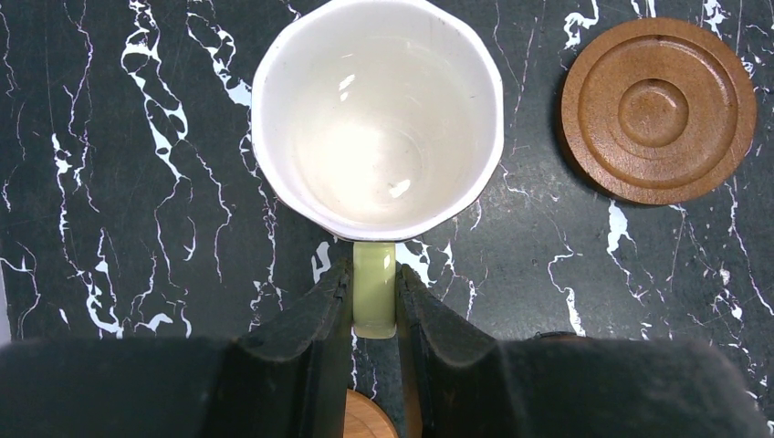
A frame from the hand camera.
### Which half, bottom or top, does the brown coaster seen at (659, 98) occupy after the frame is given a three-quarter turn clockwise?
top

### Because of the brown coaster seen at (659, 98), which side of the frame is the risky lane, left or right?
right

